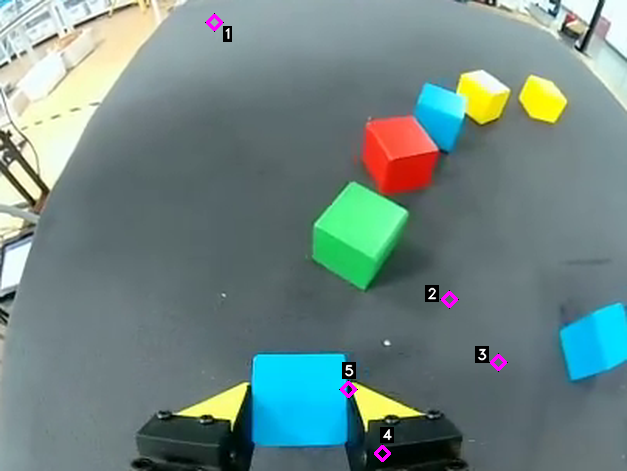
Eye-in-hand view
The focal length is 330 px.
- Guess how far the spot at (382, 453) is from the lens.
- 2.4 inches
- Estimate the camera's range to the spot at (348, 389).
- 3.7 inches
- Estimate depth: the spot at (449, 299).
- 5.7 inches
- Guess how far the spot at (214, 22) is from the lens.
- 12.7 inches
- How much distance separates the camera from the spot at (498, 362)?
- 5.0 inches
